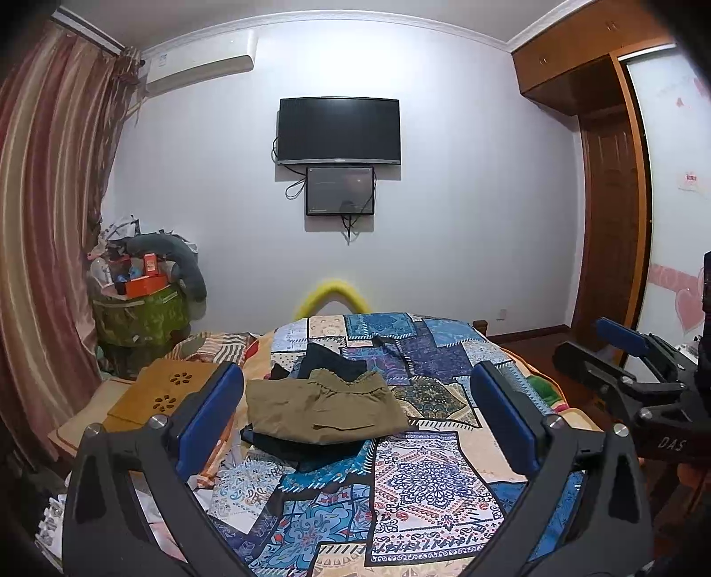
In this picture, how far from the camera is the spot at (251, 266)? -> Looks like 1.6 m.
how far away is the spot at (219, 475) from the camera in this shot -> It's roughly 0.4 m from the lens.
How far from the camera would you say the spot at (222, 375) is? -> The camera is 0.1 m from the spot at (222, 375).
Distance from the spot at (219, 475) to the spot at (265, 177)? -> It comes to 1.6 m.
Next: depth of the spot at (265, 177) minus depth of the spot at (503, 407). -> by 1.4 m
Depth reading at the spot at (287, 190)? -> Roughly 1.6 m from the viewpoint.
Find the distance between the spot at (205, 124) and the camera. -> I'd say 1.4 m.
